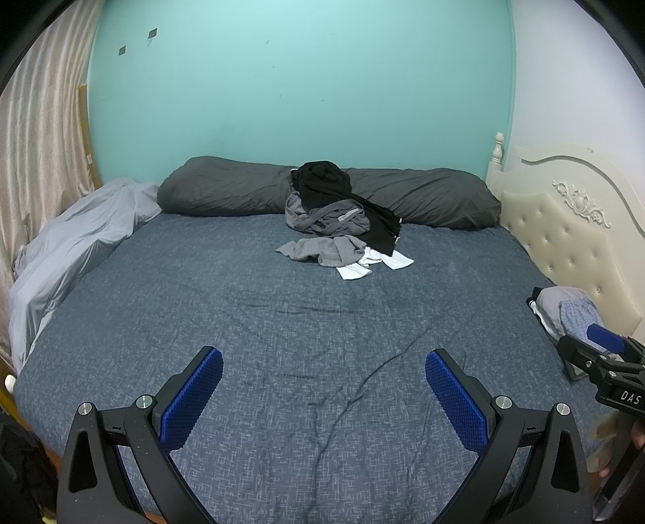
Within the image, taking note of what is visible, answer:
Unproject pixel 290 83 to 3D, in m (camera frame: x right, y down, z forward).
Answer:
(-0.179, -1.012, 1.019)

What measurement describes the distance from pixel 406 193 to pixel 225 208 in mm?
857

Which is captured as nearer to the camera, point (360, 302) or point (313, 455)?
point (313, 455)

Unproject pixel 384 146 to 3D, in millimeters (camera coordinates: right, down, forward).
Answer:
(334, -710, 1222)

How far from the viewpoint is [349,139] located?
1.205 m

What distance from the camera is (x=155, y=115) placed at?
3.366 feet

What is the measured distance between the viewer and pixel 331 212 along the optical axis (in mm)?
976

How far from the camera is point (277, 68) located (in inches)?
37.92

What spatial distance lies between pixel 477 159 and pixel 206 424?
1.753m

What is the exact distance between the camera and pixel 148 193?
3.476 ft

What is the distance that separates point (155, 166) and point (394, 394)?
172.4cm

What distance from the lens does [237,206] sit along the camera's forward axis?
1053 mm

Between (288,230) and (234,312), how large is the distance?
49.2cm

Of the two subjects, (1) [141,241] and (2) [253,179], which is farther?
(2) [253,179]

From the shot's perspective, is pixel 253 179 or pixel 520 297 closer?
pixel 520 297

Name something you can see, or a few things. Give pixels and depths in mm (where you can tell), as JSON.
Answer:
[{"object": "blue-grey bedsheet", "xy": [281, 343], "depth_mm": 565}, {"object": "light grey duvet", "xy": [72, 250]}, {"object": "dark long pillow", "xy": [250, 198], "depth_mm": 1052}]

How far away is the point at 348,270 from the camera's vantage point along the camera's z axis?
2.692ft

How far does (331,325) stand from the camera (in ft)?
2.045
